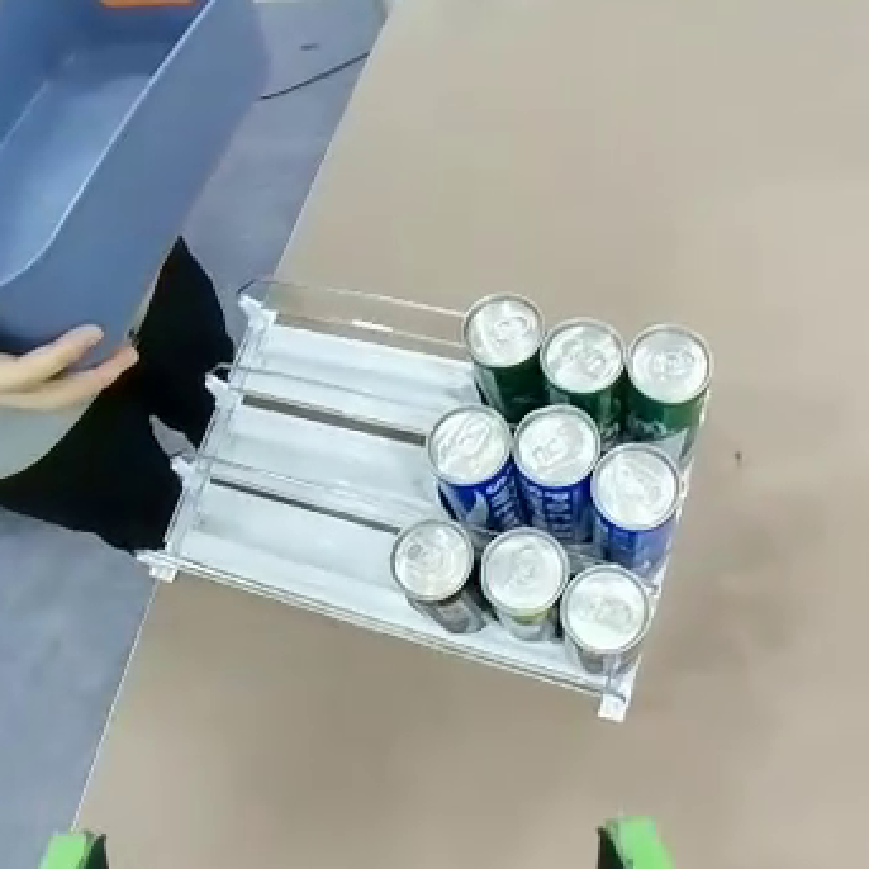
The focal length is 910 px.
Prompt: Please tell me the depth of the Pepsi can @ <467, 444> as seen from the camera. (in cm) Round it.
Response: 54

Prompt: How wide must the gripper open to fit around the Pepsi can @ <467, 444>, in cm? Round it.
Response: 5

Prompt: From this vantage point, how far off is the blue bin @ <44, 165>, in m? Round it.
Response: 0.54

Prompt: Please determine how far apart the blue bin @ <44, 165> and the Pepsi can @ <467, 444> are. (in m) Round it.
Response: 0.33

